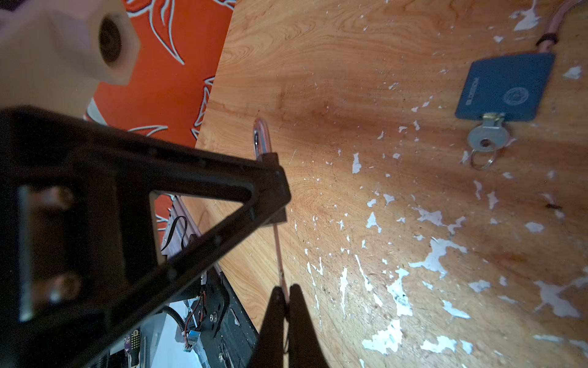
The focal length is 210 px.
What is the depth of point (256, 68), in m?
0.391
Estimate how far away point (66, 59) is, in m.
0.087
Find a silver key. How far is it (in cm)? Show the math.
Position in the image: (488, 137)
Endpoints: (482, 117), (492, 150)
Size in the image = √((492 - 482)² + (150 - 117)²) = 34 px
True size ≈ 2.2 cm
Depth = focal length · true size / size in the image = 210 · 2.2 / 34 = 13.6 cm
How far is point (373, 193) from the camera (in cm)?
18.9
